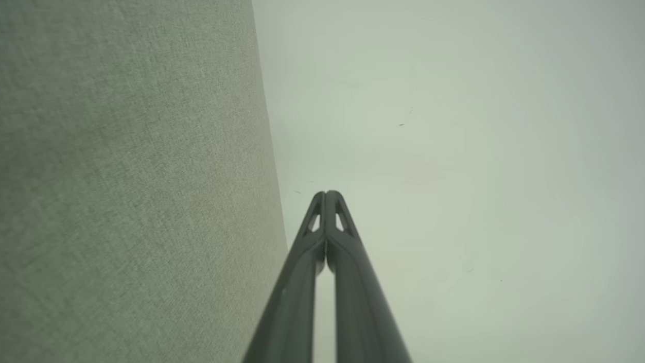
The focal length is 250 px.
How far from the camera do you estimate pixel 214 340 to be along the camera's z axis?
252 mm

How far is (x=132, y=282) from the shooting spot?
158 mm

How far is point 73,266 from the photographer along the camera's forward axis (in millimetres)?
124

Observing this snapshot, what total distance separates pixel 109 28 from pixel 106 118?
0.181 feet

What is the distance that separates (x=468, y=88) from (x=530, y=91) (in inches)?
4.29

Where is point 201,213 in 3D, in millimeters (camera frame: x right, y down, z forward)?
(-114, 30, 233)

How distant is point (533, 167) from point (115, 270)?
65.1cm

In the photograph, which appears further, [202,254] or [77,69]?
[202,254]

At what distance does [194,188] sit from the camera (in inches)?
8.88

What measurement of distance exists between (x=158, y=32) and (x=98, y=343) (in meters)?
0.214

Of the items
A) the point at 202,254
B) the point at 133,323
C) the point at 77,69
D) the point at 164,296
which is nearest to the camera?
the point at 77,69

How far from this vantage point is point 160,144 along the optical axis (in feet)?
0.616

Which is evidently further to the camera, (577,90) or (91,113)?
(577,90)

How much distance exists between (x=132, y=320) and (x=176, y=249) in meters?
0.057

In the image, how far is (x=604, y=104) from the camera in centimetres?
42.6

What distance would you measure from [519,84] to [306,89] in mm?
383

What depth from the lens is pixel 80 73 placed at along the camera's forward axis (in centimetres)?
13.1

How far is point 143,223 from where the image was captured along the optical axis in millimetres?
169

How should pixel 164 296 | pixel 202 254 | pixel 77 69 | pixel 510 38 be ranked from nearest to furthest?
pixel 77 69
pixel 164 296
pixel 202 254
pixel 510 38

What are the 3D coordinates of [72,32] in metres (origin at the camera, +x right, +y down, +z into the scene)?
(-0.131, -0.078, 0.126)

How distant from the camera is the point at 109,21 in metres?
0.148

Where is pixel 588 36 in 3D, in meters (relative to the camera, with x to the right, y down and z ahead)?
(0.441, -0.241, 0.395)

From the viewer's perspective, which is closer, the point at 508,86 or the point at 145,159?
the point at 145,159
